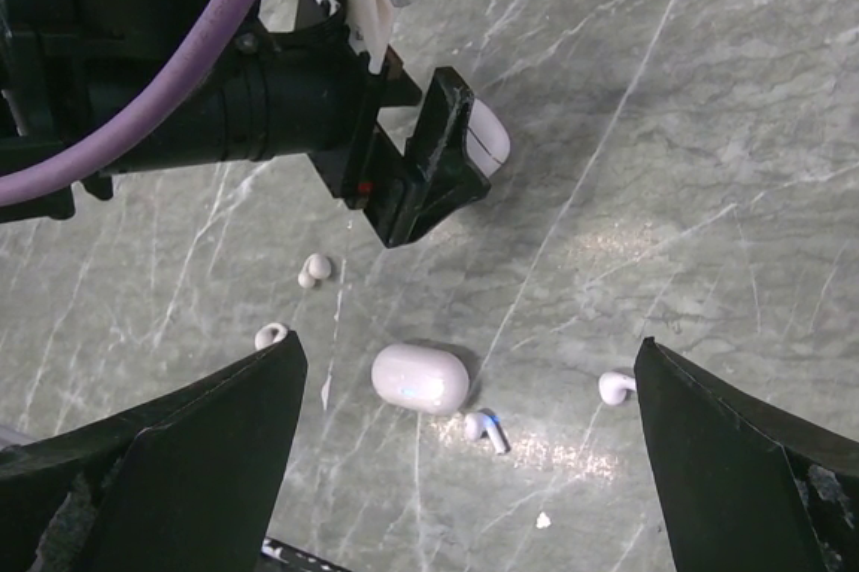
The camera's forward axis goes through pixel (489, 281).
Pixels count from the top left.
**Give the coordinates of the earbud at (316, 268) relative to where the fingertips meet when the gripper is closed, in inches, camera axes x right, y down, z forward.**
(-4.6, -1.1, 10.6)

